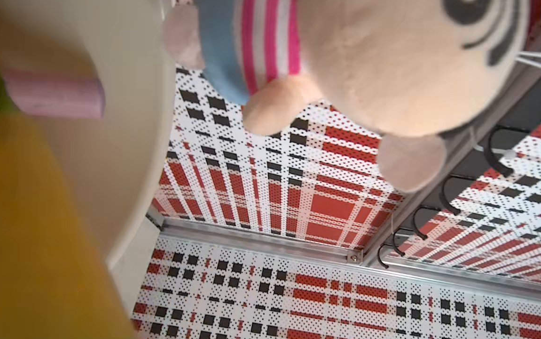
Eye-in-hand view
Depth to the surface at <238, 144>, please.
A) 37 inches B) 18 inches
B
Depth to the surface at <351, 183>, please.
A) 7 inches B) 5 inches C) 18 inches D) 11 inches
C
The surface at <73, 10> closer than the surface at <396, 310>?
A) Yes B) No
A
